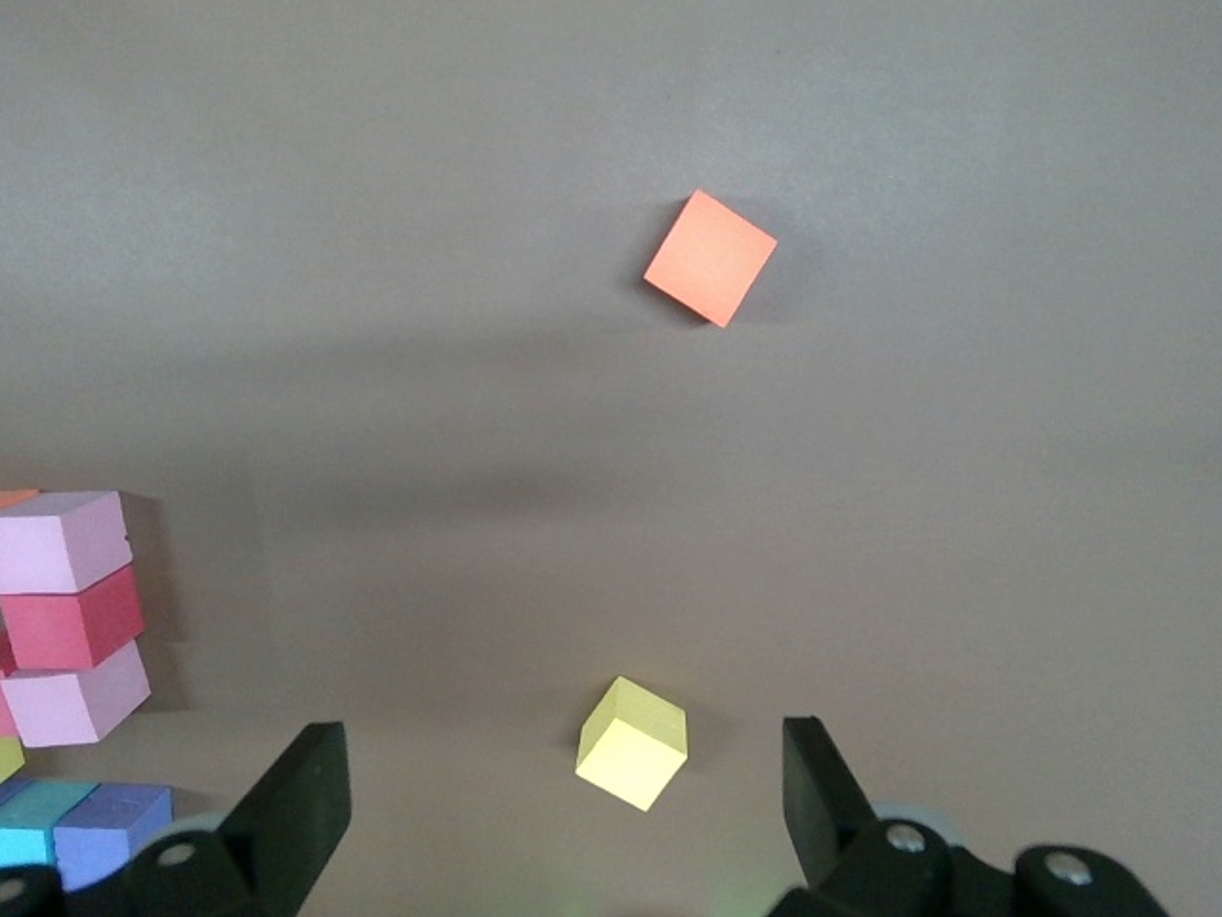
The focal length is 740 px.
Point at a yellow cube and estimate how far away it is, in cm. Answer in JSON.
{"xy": [634, 744], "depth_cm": 54.7}
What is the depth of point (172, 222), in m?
0.52
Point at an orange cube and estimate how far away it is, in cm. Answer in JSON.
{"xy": [711, 256], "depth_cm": 45.3}
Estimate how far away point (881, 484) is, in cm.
54.7
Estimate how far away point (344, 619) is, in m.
0.60
